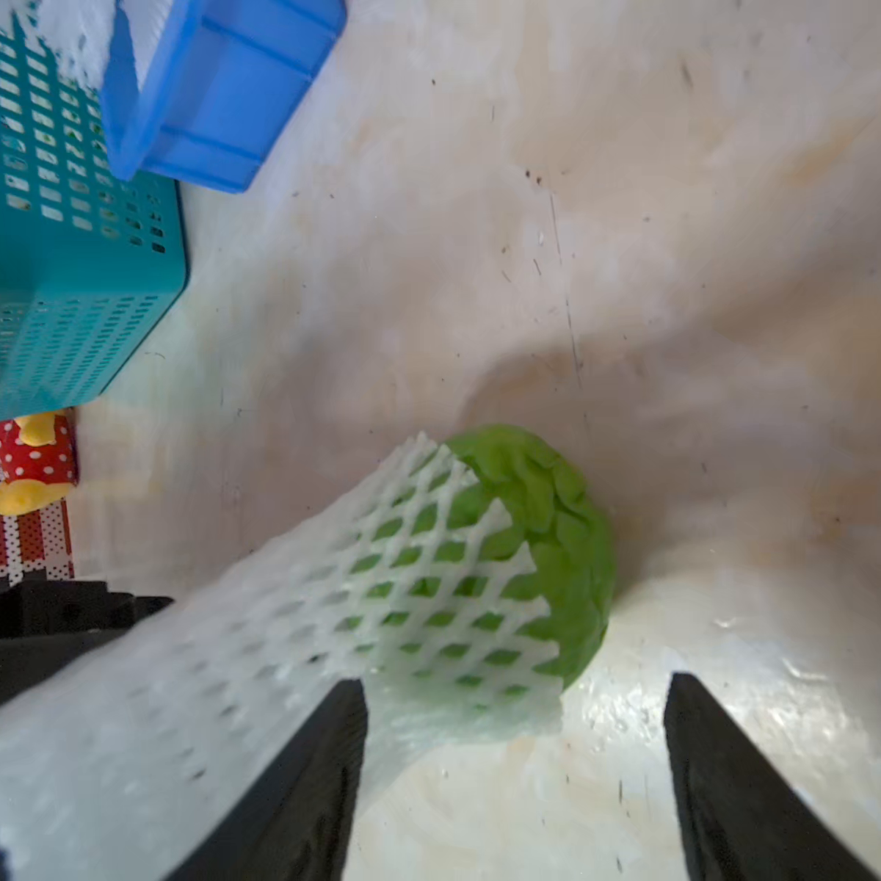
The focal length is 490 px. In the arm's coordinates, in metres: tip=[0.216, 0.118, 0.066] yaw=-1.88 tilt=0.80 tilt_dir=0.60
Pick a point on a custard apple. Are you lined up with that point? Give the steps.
Custard apple: at (548, 535)
Going straight down, the gripper lands at: (612, 642)
Offset right in the image ≈ -0.010 m
Offset up in the image ≈ 0.027 m
Image right, in the arm's axes = (cos(yaw), sin(yaw)) = (cos(-1.88), sin(-1.88)) = (-0.304, -0.953)
Image up, in the arm's axes = (-sin(yaw), cos(yaw)) = (0.953, -0.304)
Move = offset right · image right + offset up · image up = -0.010 · (-0.304, -0.953) + 0.027 · (0.953, -0.304) = (0.029, 0.001) m
Target = tip + move = (0.216, 0.118) + (0.029, 0.001) = (0.245, 0.119) m
Length of the move = √(0.029² + 0.001²) = 0.029 m
Lined up (within 0.02 m)? 0.029 ≥ 0.02, so no
